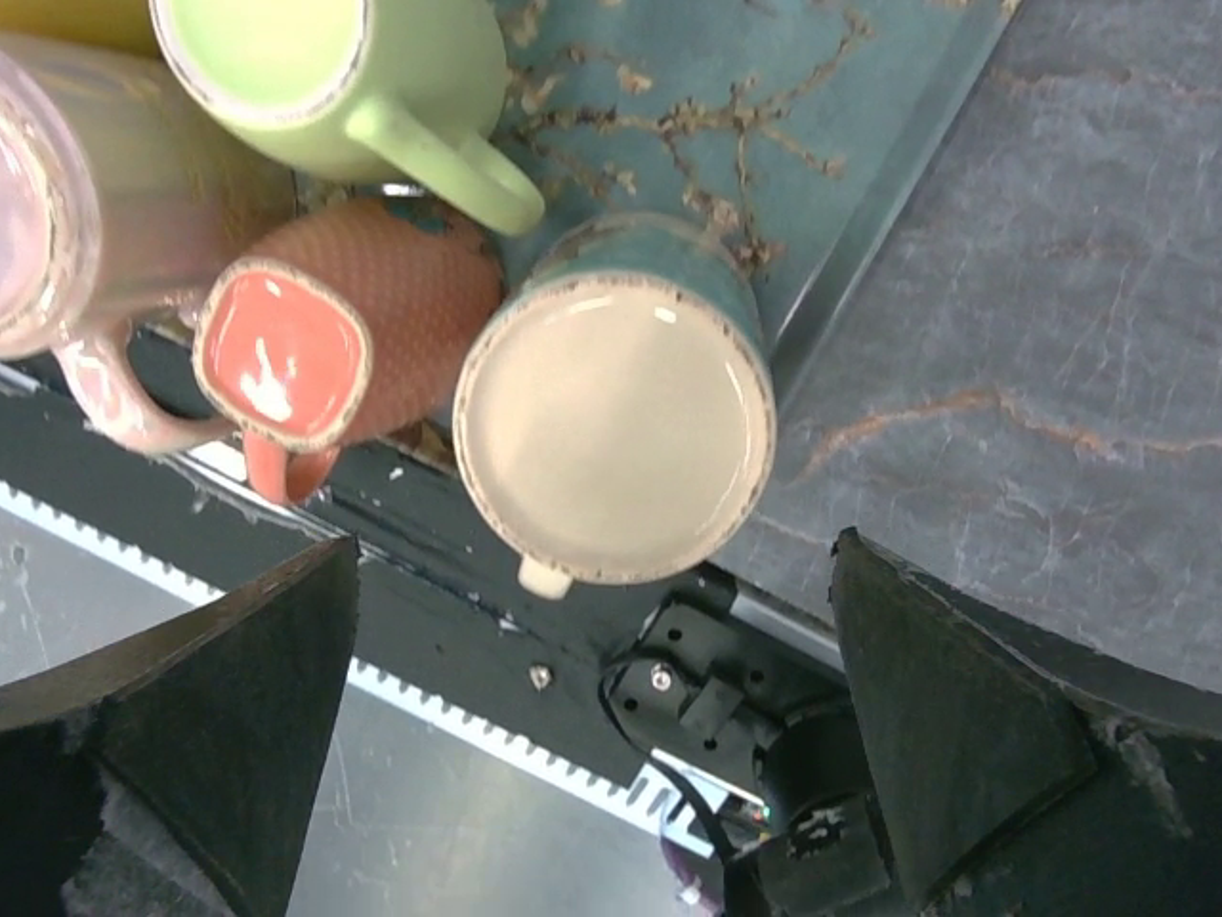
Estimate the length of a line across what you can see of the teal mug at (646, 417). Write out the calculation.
Real size ≈ 7.2 cm
Edge pixels: (500, 310), (757, 498)
Apparent size = √((757 - 500)² + (498 - 310)²) = 318 px
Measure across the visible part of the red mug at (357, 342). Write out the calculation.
Real size ≈ 6.7 cm
Edge pixels: (279, 229), (412, 421)
Apparent size = √((412 - 279)² + (421 - 229)²) = 234 px
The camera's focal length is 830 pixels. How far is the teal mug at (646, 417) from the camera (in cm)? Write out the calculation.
Distance = focal length × real size / apparent size = 830 × 7.2 / 318 = 18.8 cm
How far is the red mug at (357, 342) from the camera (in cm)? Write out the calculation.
Distance = focal length × real size / apparent size = 830 × 6.7 / 234 = 23.8 cm
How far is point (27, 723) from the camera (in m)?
0.067
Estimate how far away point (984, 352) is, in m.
0.315
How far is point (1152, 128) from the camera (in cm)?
28.7
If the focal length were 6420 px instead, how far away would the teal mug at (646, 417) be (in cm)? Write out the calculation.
Distance = focal length × real size / apparent size = 6420 × 7.2 / 318 = 145.4 cm
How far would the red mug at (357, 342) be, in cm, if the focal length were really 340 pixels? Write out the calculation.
Distance = focal length × real size / apparent size = 340 × 6.7 / 234 = 9.7 cm
